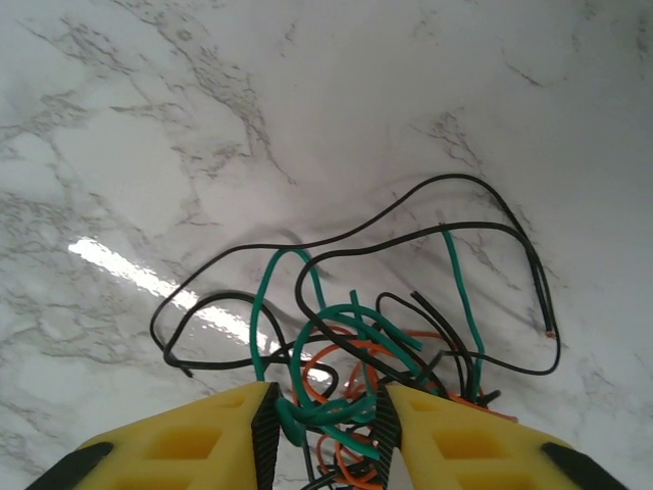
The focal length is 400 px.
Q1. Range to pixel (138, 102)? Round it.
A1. 16 centimetres.

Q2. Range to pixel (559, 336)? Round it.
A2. 19 centimetres.

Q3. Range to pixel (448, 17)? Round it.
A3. 16 centimetres.

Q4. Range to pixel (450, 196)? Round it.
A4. 17 centimetres.

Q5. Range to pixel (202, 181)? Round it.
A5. 17 centimetres.

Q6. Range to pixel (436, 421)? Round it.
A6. 7 centimetres.

